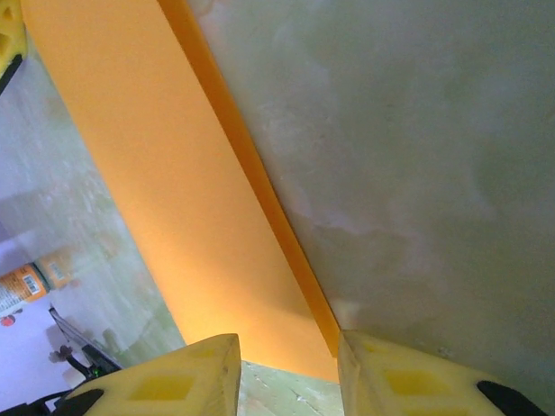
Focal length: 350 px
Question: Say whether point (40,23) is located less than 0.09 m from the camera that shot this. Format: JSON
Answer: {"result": false}

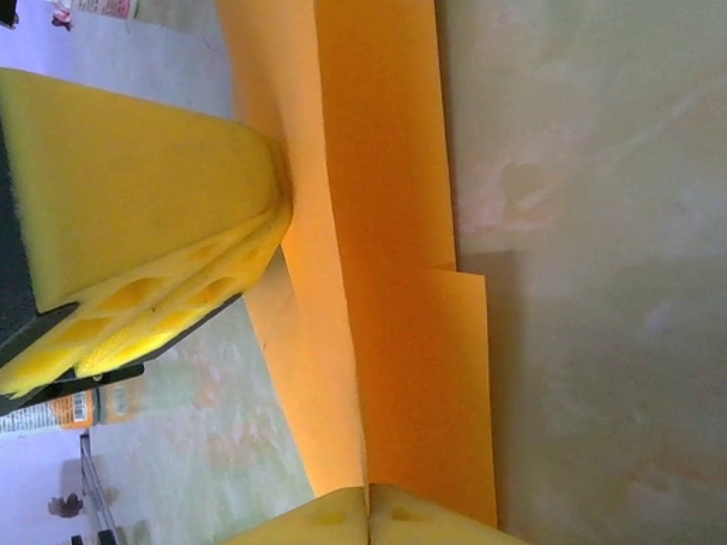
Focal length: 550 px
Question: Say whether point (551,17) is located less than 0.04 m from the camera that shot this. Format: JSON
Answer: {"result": false}

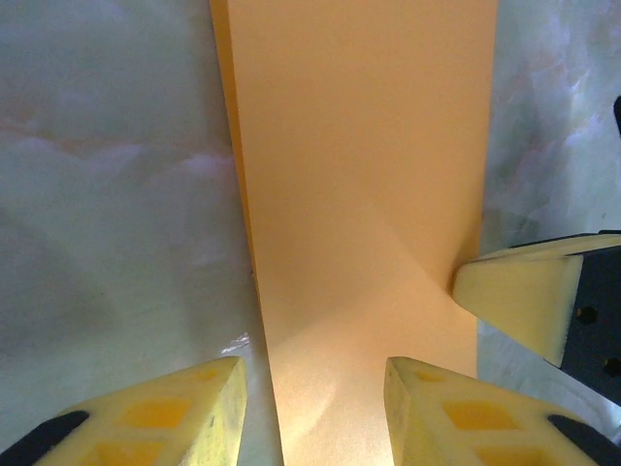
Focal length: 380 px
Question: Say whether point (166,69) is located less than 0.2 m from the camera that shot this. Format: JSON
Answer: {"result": true}

